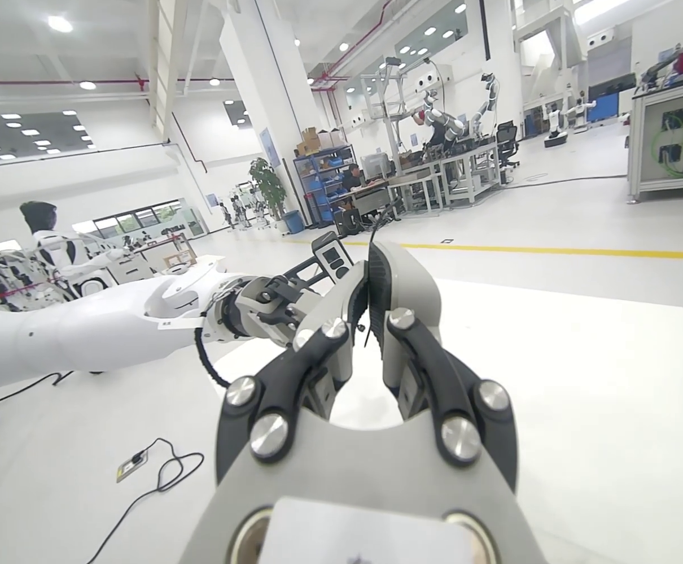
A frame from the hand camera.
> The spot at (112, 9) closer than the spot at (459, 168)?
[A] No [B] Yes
A
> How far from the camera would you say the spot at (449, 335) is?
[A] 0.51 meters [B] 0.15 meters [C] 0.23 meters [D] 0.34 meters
A
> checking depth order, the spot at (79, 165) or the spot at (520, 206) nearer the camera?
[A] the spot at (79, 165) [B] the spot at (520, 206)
B
